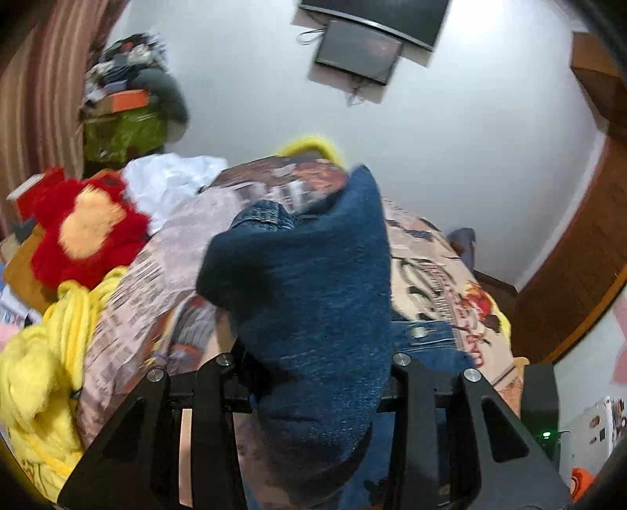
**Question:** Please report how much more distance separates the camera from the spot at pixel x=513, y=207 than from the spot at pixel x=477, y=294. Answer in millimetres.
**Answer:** about 808 mm

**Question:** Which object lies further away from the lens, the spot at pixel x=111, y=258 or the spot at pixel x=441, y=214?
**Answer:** the spot at pixel x=441, y=214

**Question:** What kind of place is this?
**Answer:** It looks like a cluttered room in a home, with pale walls and a striped curtain.

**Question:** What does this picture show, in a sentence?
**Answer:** A black gripper is holding a crumpled piece of blue denim clothing in a messy room full of fabrics and other belongings.

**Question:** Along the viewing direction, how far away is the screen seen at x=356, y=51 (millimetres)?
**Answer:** about 888 mm

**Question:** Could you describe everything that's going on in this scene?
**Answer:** A black two-fingered gripper holds up a bunched piece of blue denim clothing in the middle of the view. Behind it are a large piece of printed fabric, a yellow cloth and a fuzzy red item with a tan patch, with a heap of things stacked by a striped curtain. A dark screen hangs on the pale wall, and there is brown wood on the right.

